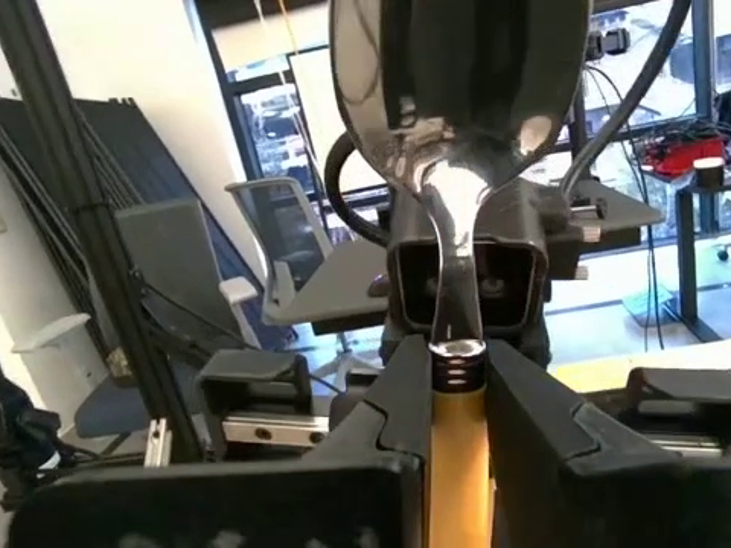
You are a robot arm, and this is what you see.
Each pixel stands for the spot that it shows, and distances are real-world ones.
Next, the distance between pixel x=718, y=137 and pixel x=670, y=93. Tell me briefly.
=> Straight-line distance, pixel x=718, y=137 to pixel x=670, y=93: 3.9ft.
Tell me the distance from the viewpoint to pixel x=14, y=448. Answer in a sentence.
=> Relative to the camera, pixel x=14, y=448 sits at a depth of 2.3ft.
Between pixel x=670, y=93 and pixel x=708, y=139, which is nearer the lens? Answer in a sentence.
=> Of pixel x=708, y=139 and pixel x=670, y=93, the lower depth value goes to pixel x=708, y=139.
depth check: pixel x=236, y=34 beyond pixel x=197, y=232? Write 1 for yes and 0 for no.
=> 1
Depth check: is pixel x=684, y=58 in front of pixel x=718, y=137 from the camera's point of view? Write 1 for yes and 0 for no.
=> 0
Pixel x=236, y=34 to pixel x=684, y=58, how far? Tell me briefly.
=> Pixel x=236, y=34 and pixel x=684, y=58 are 9.6ft apart.
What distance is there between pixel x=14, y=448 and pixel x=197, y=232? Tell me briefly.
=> distance from pixel x=14, y=448 to pixel x=197, y=232 is roughly 4.2ft
